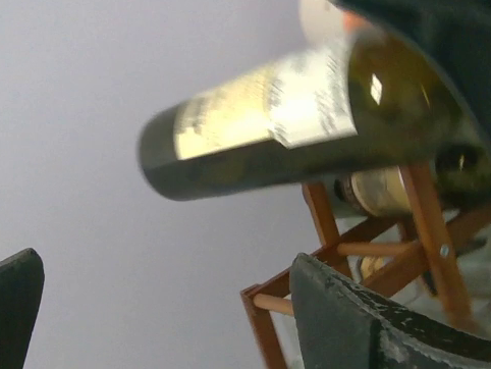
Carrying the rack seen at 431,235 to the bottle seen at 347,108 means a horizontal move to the left in the frame.
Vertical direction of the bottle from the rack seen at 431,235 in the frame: up
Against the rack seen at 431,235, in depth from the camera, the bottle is closer.
